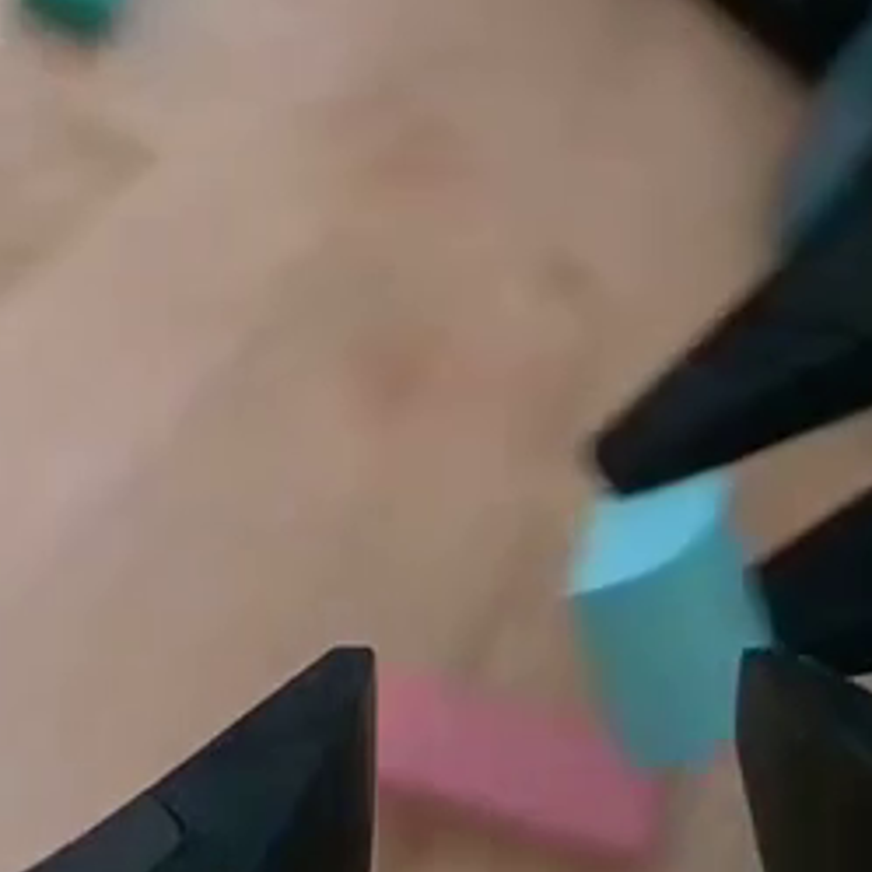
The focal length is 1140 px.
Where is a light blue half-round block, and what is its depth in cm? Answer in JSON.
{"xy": [670, 618], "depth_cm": 13.8}
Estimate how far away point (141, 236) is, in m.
0.29
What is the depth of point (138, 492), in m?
0.26
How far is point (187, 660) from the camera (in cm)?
24.6
